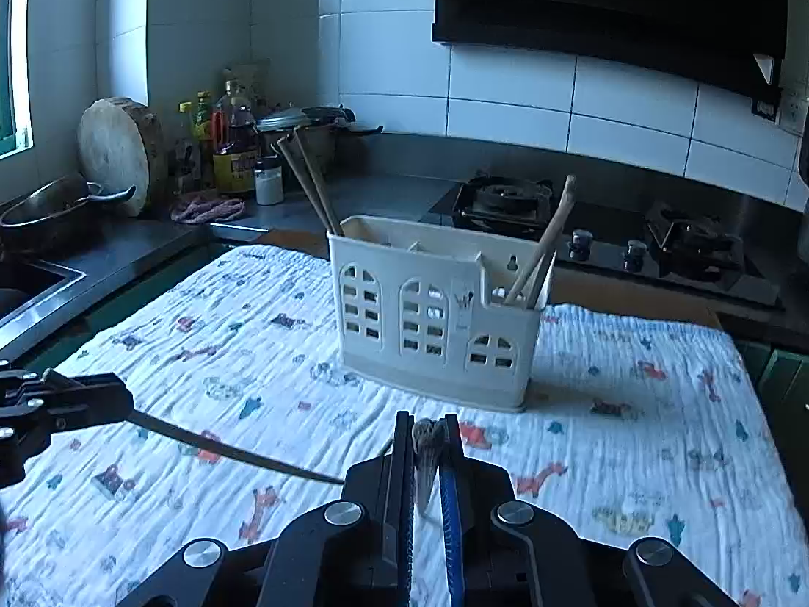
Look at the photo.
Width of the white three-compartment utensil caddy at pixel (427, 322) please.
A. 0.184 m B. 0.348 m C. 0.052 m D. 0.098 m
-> A.
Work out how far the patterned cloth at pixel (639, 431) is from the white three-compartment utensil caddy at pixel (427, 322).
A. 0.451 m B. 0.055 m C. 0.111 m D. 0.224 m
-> D.
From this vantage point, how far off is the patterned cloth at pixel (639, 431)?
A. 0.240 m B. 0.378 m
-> B.
